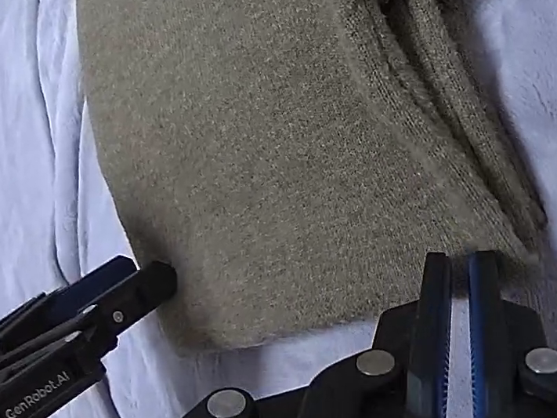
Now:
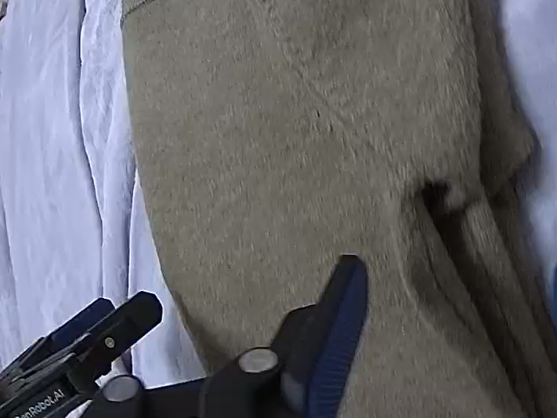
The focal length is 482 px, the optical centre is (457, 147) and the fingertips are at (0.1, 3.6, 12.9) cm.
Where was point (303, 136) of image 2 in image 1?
out of view
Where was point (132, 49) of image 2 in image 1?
out of view
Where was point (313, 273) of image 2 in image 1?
[245, 102]
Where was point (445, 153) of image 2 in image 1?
out of view
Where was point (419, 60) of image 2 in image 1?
out of view
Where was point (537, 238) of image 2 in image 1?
[486, 43]
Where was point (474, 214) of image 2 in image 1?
out of view
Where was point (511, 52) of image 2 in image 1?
out of view
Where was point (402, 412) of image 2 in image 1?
[349, 257]
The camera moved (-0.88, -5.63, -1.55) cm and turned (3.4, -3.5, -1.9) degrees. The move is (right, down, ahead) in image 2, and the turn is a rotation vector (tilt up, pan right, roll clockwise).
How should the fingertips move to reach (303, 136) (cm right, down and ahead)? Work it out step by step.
Match in image 1: out of view, so can't triangulate
Depth ≈ 17.9 cm
Right of the camera ≈ -5.9 cm
Down from the camera ≈ -0.4 cm
Offset = (right, down, depth) - fingertips = (-5.9, -0.4, 17.9) - (0.1, 3.6, 12.9) = (-6.0, -4.0, 5.0) cm
Is that point where the fingertips would close? no
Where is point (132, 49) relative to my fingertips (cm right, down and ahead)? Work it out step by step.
Match in image 1: out of view, so can't triangulate
Depth ≈ 24.6 cm
Right of the camera ≈ -20.3 cm
Down from the camera ≈ -6.1 cm
Offset = (right, down, depth) - fingertips = (-20.3, -6.1, 24.6) - (0.1, 3.6, 12.9) = (-20.4, -9.7, 11.7) cm
Is that point where the fingertips would close? no
